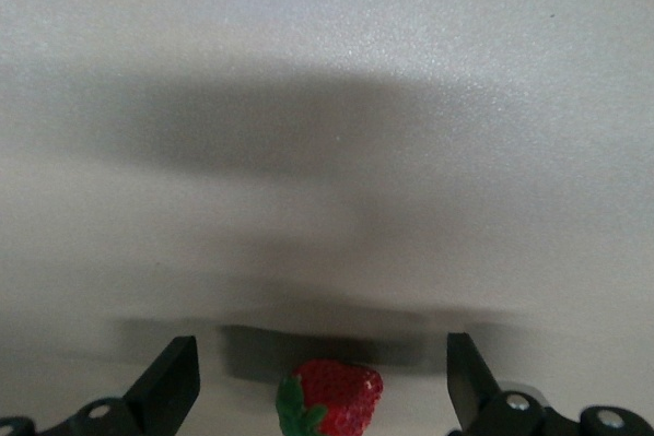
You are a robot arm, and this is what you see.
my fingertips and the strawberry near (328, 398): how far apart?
The fingertips are 1.0 in from the strawberry near (328, 398).
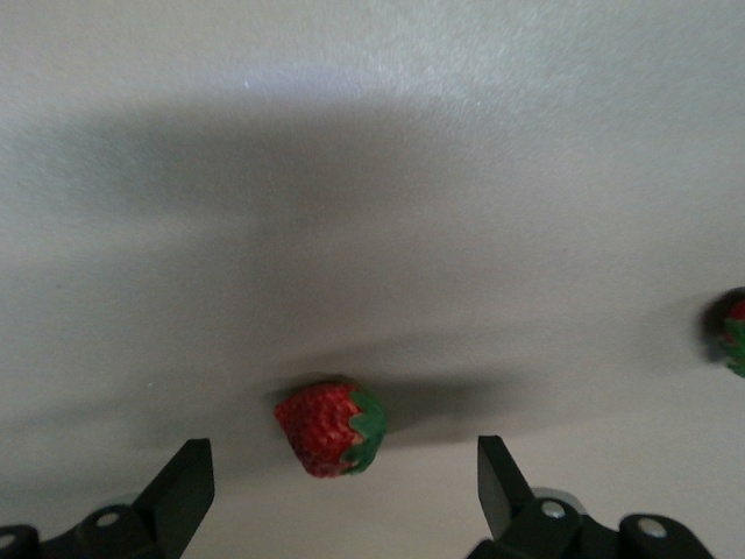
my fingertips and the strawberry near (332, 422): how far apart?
The fingertips are 0.6 in from the strawberry near (332, 422).
